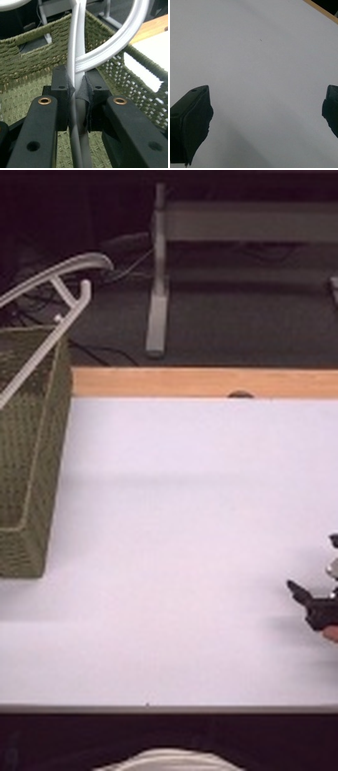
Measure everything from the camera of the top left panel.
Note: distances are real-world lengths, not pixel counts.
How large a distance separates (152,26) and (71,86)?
0.523m

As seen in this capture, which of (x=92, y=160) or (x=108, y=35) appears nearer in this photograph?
(x=92, y=160)

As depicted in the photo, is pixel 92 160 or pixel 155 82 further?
pixel 155 82

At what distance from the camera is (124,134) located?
6.3 centimetres

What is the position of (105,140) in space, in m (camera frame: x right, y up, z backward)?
(0.011, -0.030, -0.084)

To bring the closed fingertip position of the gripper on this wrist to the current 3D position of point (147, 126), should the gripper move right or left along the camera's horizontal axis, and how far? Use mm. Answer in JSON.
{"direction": "right", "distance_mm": 31}

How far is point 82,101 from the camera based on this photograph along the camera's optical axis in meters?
0.096

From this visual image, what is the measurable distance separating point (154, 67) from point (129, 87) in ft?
0.278

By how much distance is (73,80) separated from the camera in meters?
0.100

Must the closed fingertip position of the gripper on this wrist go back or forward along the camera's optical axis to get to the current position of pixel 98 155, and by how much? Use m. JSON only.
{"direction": "forward", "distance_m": 0.139}

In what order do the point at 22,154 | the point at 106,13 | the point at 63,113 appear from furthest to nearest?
the point at 106,13 → the point at 63,113 → the point at 22,154

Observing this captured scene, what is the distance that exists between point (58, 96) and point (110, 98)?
28mm

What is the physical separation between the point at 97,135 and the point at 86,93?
0.198 meters

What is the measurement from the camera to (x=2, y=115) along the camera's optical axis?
30.2cm

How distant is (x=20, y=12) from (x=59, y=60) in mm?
1373

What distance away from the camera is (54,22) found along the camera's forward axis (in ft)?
1.084

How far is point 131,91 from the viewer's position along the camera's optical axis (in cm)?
28.7

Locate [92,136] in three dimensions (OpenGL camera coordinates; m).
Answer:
(0.013, -0.092, -0.273)

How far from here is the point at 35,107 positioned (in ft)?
0.230

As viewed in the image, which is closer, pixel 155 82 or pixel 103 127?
pixel 103 127

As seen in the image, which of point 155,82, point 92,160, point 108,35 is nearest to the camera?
point 92,160

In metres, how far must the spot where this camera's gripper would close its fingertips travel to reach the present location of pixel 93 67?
0.019

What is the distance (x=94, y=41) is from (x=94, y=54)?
0.828ft

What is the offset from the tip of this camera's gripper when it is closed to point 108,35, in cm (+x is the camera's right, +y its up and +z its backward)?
(4.9, 9.1, -17.4)

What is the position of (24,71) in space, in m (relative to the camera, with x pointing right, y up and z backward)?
(-0.150, 0.031, -0.365)

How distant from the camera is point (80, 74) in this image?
0.341 feet

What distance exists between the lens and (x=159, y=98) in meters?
0.232
